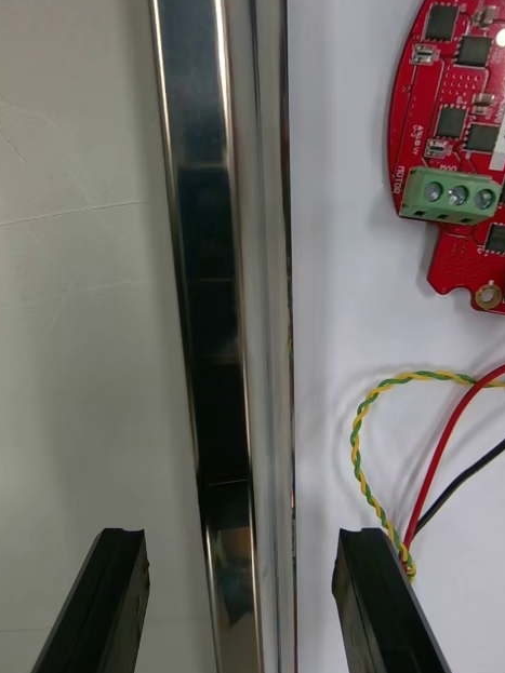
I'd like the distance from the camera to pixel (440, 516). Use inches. I'd say 5 inches.
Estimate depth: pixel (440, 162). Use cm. 9 centimeters from the camera.
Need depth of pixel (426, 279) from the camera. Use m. The camera is 0.11 meters from pixel (426, 279).
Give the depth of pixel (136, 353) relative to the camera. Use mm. I'd say 111 millimeters.
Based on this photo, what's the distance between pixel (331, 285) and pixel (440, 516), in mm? About 81 millimeters apart.
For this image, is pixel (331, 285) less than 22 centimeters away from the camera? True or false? True.
